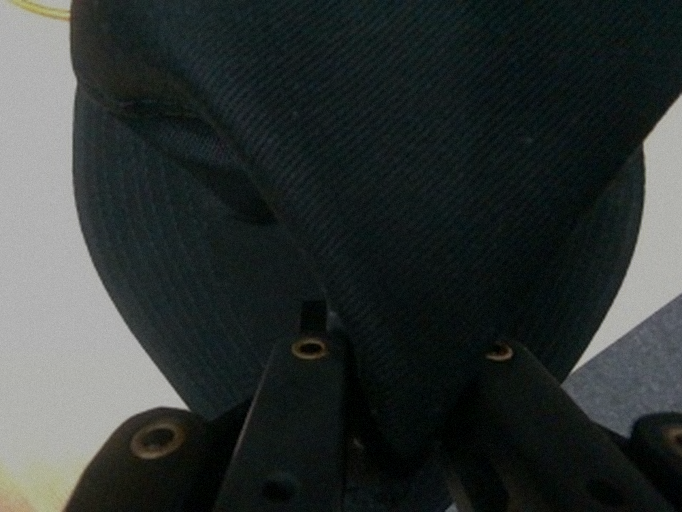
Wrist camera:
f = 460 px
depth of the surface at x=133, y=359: 0.270 m
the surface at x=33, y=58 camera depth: 0.262 m
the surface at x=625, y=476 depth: 0.053 m
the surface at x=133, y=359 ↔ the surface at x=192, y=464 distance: 0.242 m
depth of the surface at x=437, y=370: 0.074 m
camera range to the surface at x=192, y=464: 0.055 m
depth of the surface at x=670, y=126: 0.292 m
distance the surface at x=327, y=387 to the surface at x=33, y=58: 0.294 m
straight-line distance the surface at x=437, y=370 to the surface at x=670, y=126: 0.305 m
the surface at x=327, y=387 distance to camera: 0.069 m
